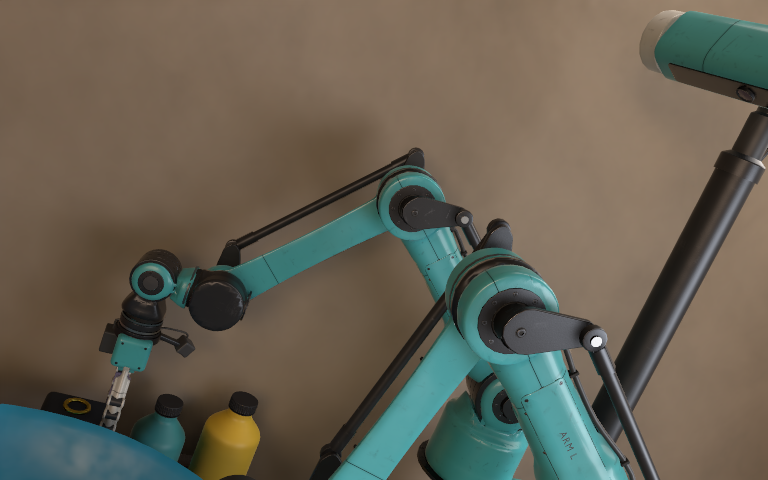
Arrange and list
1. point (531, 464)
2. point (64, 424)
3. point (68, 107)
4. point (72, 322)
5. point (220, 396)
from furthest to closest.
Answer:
1. point (531, 464)
2. point (220, 396)
3. point (72, 322)
4. point (68, 107)
5. point (64, 424)

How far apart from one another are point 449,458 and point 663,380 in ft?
1.990

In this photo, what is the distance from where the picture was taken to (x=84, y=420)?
113.7 centimetres

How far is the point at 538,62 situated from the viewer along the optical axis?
1.253 meters

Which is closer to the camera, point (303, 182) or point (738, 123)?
point (303, 182)

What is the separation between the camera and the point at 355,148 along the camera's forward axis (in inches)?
48.70

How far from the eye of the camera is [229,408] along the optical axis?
1.269 meters

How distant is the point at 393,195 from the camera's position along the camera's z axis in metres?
1.059

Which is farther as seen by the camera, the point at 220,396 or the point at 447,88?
the point at 220,396

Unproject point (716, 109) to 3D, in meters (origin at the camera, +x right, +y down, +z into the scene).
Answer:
(0.613, -0.241, 1.355)

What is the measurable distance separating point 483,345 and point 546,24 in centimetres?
71.5

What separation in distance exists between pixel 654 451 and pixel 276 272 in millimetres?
980

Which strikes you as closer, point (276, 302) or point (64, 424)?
point (64, 424)

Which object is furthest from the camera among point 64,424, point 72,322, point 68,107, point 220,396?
point 220,396

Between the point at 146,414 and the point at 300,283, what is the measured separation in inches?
14.45

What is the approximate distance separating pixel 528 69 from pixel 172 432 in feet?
2.816

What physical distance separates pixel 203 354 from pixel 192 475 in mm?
308

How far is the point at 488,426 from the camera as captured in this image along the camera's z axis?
3.831ft

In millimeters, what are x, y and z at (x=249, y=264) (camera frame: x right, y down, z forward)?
(-207, 38, 1129)

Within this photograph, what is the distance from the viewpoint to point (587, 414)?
799 millimetres

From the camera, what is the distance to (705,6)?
1.283 m

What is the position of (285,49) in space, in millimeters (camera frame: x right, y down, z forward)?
(-156, -301, 1160)

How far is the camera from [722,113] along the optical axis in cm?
136.0
